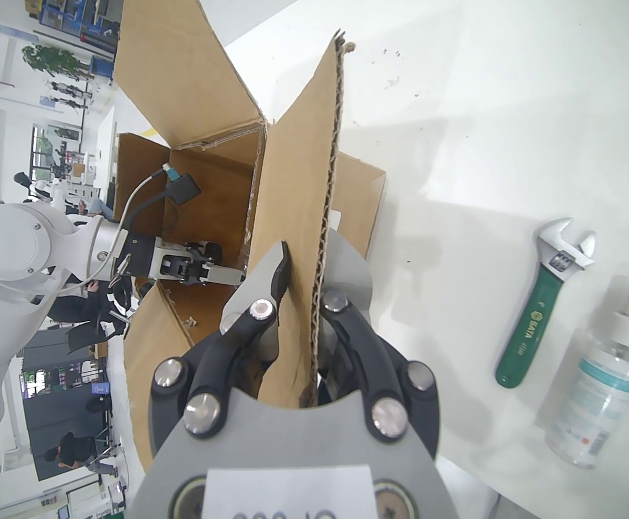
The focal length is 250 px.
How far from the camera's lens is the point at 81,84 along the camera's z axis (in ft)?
13.360

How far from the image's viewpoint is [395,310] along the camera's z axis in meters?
0.299

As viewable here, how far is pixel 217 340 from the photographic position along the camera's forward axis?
7.6 centimetres

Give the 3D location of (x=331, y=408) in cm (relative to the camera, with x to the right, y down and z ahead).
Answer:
(0.4, 3.6, 6.2)

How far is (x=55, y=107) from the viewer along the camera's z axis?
4.270 meters

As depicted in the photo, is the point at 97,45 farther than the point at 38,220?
Yes

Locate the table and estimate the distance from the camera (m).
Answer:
(499, 110), 0.219 m

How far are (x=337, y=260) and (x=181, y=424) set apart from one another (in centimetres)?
7.2

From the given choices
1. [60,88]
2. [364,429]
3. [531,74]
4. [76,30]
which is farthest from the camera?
[60,88]

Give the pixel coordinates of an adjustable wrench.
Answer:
(540,312)

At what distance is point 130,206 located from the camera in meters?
0.291

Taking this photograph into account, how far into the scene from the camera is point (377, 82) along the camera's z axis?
30.0 centimetres

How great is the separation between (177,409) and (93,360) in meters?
5.882

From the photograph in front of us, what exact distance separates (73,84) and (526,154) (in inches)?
275.38

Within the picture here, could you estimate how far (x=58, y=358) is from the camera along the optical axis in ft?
12.427

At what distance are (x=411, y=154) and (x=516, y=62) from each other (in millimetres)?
122

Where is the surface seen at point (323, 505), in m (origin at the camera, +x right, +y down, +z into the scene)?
(0.002, 0.045, 0.045)

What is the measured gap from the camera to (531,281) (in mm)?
215

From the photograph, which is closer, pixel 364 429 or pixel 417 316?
pixel 364 429
